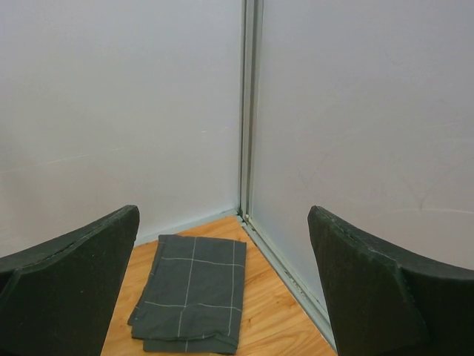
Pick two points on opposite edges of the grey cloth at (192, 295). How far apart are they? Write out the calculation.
Actual size ≈ 18.5 cm
Edges: (143, 291), (242, 299)
Size in the image = √((242 - 143)² + (299 - 291)²) = 99 px
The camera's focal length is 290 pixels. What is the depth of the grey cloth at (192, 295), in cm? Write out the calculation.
Distance from the camera = focal length · actual size / size in the image = 290 · 18.5 / 99 = 54.2 cm
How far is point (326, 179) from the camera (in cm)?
48.4
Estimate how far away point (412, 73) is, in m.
0.313
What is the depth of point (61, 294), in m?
0.085
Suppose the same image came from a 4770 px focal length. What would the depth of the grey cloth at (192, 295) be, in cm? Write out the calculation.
Distance from the camera = focal length · actual size / size in the image = 4770 · 18.5 / 99 = 891.4 cm
